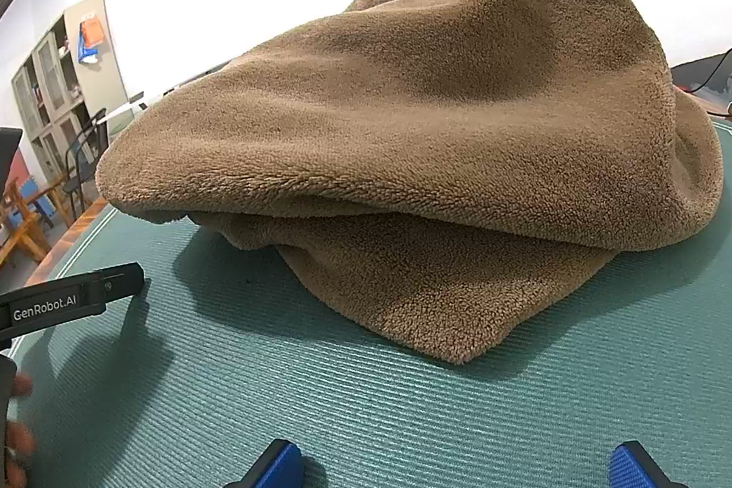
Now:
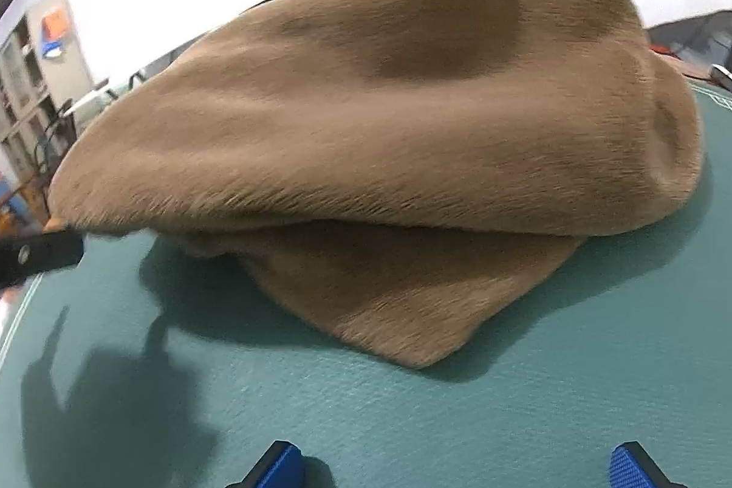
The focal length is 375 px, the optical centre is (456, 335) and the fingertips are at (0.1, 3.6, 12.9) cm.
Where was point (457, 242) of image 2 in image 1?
[497, 245]
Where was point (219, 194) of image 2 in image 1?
[274, 178]
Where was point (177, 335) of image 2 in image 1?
[210, 327]
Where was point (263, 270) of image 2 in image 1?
[304, 264]
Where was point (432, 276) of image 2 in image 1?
[472, 275]
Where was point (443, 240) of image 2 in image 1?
[484, 242]
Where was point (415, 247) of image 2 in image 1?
[457, 247]
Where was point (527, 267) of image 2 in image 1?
[561, 273]
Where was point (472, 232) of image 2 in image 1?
[512, 235]
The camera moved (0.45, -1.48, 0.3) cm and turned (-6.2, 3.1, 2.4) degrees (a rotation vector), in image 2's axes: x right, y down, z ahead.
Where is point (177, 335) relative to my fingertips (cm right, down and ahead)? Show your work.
Same point in image 1: (210, 327)
Lens distortion: large, but it has little effect on this depth
Without the rotation = (210, 327) rotated by (6.2, -3.1, -2.4) degrees = (177, 296)
Disparity in y = 296 - 335 = -39 px
Pixels from centre = 296 - 335 = -39 px
Depth = (focal length · move down - pixels from centre · move ahead) / disparity = (375 · (-1.48) - (-39) · 0.3) / (-39) = (-555 - (-11.7)) / (-39) = -543.3 / (-39) = 13.9 cm
Right of the camera ≈ -13.0 cm
Down from the camera ≈ 0.0 cm
From the fingertips = (right, down, depth) - fingertips = (-13.0, 0.0, 13.9) - (0.1, 3.6, 12.9) = (-13.1, -3.6, 1.0) cm
Between the fingers? no
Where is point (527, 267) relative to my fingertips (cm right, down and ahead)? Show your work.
Same point in image 1: (561, 273)
Lens distortion: small
Without the rotation = (561, 273) rotated by (6.2, -3.1, -2.4) degrees = (538, 228)
Disparity in y = 228 - 267 = -39 px
Pixels from centre = 228 - 335 = -107 px
Depth = (focal length · move down - pixels from centre · move ahead) / disparity = (375 · (-1.48) - (-107) · 0.3) / (-39) = (-555 - (-32.1)) / (-39) = -522.9 / (-39) = 13.4 cm
Right of the camera = (x - centre x) · depth / focal length = (527 - 456) · 13.4 / 375 = 2.5 cm
Down from the camera = (y - centre y) · depth / focal length = (267 - 335) · 13.4 / 375 = -2.4 cm
From the fingertips = (right, down, depth) - fingertips = (2.5, -2.4, 13.4) - (0.1, 3.6, 12.9) = (2.4, -6.0, 0.5) cm
Between the fingers? no
